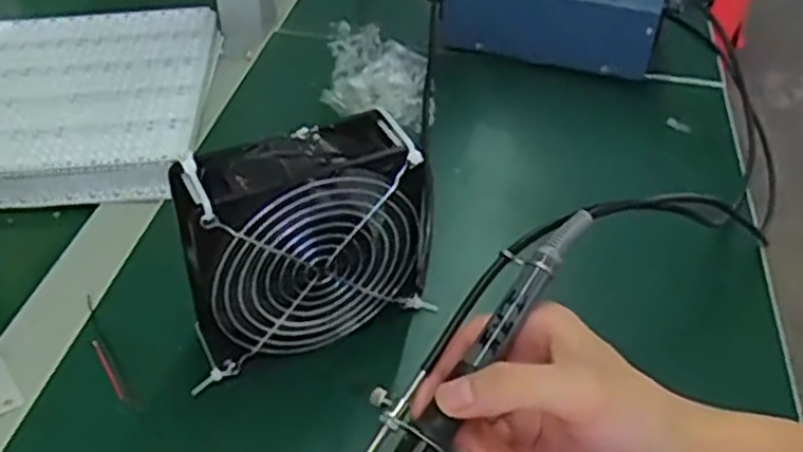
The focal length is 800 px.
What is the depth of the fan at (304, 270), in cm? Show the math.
Edges: (188, 276), (428, 215)
Actual size ≈ 12.9 cm
Size in pixels = √((428 − 188)² + (276 − 215)²) = 248 px
Distance from the camera = focal length × actual size / size in pixels = 800 × 12.9 / 248 = 41.6 cm
